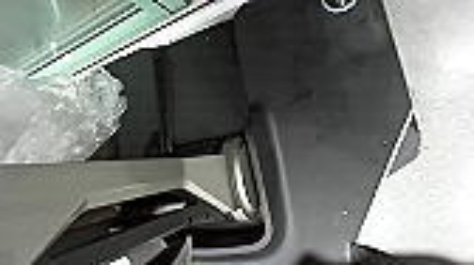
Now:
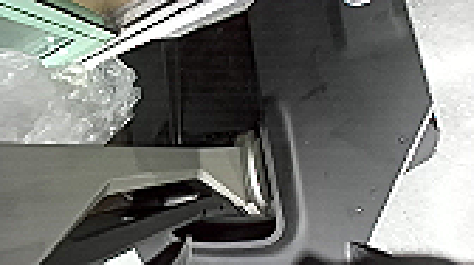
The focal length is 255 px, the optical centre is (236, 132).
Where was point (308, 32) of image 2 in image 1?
[292, 39]
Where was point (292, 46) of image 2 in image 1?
[276, 53]
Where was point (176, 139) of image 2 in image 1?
[165, 147]
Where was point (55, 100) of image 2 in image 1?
[40, 112]
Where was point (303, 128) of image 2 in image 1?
[289, 133]
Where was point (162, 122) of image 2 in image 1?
[151, 131]
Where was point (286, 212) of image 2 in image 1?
[275, 217]
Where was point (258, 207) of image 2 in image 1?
[246, 213]
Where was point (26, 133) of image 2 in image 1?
[11, 148]
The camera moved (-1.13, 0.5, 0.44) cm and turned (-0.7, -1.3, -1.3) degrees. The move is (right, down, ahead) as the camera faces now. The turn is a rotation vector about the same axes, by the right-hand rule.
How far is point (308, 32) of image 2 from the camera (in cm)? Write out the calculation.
In image 1: (292, 39)
Lens distortion: small
With the camera's turn undone = (292, 39) rotated by (0.7, 1.3, 1.3) degrees = (301, 36)
Parallax in x = 301 − 308 = -7 px, too small to triangulate
Depth ≈ 39.5 cm
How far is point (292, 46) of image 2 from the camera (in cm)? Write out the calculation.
In image 1: (276, 53)
Lens distortion: small
With the camera's turn undone = (276, 53) rotated by (0.7, 1.3, 1.3) degrees = (284, 50)
Parallax in x = 284 − 292 = -8 px, too small to triangulate
Depth ≈ 40.3 cm
